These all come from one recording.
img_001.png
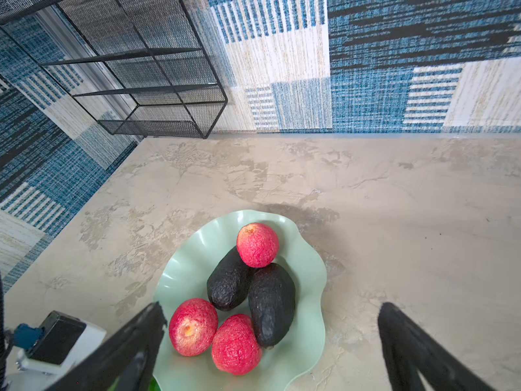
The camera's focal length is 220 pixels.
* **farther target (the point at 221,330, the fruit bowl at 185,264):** the fruit bowl at 185,264
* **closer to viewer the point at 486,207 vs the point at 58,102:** the point at 486,207
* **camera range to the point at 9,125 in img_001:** 52.3 cm
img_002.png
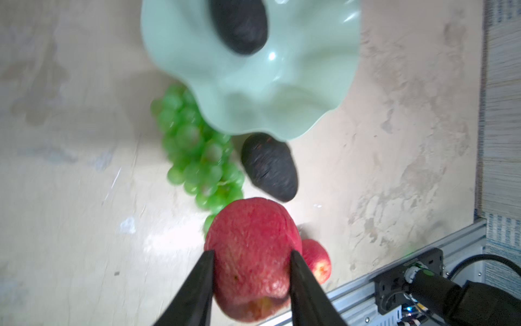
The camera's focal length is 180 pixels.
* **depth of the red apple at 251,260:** 8.1 cm
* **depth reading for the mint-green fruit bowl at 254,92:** 23.5 cm
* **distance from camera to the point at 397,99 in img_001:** 41.1 cm
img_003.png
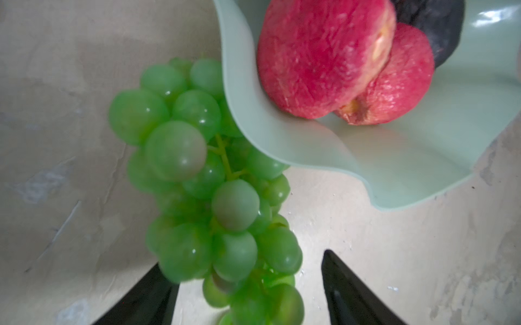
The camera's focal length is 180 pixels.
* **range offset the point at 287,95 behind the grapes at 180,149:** 2.5 cm
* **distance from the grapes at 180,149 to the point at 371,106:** 10.8 cm
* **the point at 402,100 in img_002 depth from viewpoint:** 33.2 cm
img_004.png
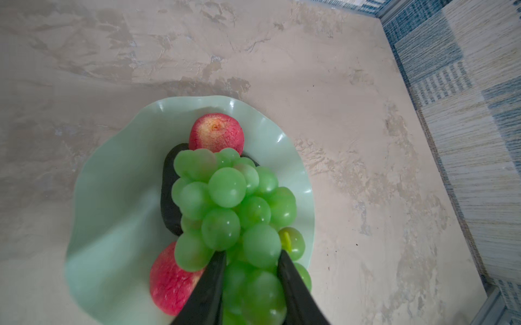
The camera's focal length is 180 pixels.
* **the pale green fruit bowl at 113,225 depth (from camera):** 15.3 cm
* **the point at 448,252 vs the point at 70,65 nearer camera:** the point at 70,65
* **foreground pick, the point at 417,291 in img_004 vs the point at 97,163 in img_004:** the point at 97,163 in img_004
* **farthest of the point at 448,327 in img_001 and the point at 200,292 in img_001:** the point at 200,292 in img_001
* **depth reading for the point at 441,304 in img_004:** 35.0 cm
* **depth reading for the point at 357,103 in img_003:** 11.2 cm
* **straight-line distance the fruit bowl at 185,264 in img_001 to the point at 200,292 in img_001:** 4.5 cm
